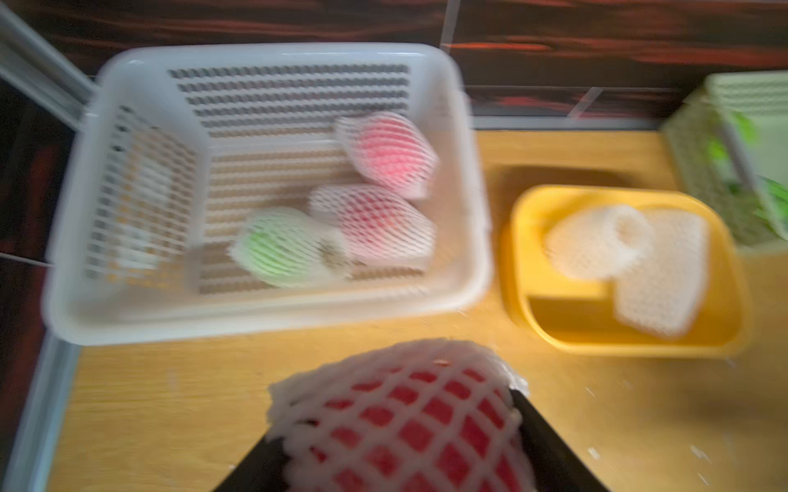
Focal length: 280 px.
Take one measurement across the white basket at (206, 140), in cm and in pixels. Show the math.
Real span ≈ 26.1 cm
Edges: (254, 45), (270, 330)
Span in the image = sqrt((270 - 254)^2 + (330 - 45)^2) = 285 px
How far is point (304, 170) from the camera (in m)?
0.357
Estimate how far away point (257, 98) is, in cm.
30.8
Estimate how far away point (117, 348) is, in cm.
29.3
